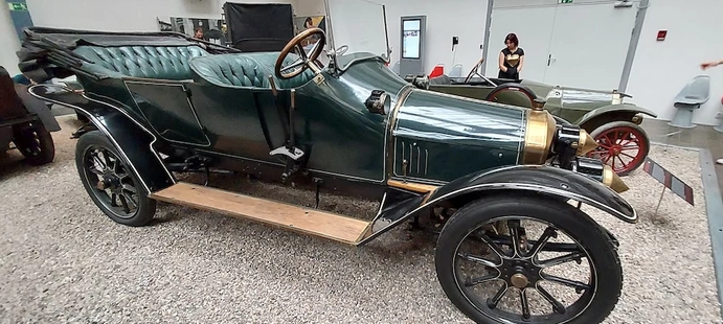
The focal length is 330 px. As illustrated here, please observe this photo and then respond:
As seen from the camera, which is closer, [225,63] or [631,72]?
[225,63]

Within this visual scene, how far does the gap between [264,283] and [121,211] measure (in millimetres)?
1431

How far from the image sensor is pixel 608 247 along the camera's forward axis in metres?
1.23

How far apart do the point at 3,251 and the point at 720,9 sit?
8.57m

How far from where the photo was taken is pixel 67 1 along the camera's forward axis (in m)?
5.50

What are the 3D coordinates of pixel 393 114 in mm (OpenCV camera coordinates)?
(173, -250, 1762)

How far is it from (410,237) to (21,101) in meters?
3.95

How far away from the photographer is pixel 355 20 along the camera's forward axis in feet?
27.4

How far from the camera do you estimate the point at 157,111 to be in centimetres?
239

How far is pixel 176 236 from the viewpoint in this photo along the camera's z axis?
2.36 metres

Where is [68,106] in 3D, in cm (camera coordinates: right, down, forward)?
(-209, -40, 247)

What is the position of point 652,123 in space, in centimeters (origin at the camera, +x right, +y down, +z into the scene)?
(479, -63, 536)

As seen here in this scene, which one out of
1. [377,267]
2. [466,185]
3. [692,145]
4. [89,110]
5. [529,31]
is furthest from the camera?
[529,31]

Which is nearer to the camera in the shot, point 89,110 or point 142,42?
point 89,110

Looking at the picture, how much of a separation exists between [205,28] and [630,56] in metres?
8.36

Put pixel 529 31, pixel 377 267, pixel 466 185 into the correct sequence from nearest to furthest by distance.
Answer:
pixel 466 185, pixel 377 267, pixel 529 31

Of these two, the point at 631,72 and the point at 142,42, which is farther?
the point at 631,72

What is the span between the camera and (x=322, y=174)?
2079 millimetres

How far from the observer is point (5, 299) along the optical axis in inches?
73.0

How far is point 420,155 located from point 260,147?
1.06m

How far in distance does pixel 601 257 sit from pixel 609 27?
20.1 ft

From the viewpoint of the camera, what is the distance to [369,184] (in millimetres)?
1942

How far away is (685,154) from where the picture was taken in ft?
12.6
